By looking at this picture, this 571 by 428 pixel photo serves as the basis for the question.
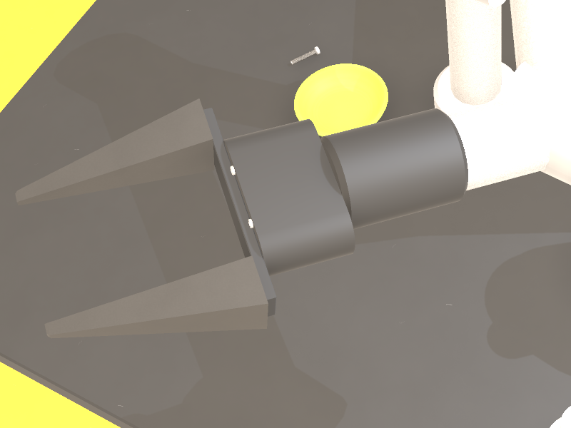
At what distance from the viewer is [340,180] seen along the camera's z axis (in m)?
0.553

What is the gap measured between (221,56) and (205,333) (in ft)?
1.034

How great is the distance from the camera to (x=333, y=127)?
0.981 meters

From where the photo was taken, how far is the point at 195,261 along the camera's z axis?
928 mm

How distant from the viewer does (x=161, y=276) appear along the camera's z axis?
0.926 m

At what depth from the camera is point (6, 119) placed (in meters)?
1.064

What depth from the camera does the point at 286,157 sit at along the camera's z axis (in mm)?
566

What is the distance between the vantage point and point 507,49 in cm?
100.2

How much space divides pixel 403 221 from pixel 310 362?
0.506ft

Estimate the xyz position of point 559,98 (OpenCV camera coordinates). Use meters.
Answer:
(0.152, -0.064, 0.578)

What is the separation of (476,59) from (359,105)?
146 mm

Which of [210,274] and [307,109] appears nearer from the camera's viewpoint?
[210,274]

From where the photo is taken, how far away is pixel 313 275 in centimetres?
90.0

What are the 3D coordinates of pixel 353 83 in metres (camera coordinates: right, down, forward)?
(0.065, -0.126, 1.002)

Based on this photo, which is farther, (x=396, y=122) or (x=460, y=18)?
(x=460, y=18)

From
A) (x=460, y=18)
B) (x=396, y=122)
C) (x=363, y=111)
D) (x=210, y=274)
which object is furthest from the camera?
(x=363, y=111)

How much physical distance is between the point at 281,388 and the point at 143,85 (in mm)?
373

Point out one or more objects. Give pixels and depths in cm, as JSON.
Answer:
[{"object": "bolt", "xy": [307, 55], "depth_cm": 103.6}]
